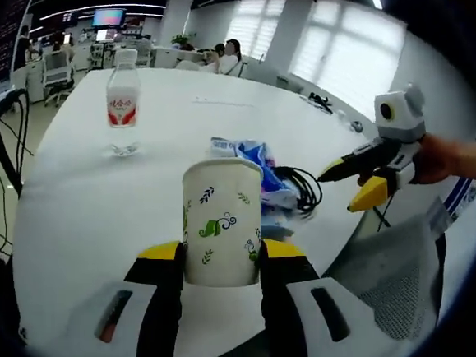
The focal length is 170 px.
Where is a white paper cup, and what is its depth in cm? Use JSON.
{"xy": [222, 223], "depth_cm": 9.8}
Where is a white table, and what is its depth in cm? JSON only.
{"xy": [100, 208], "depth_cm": 18.8}
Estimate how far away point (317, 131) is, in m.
0.717
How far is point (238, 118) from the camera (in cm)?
53.5
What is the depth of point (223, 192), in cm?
10.6
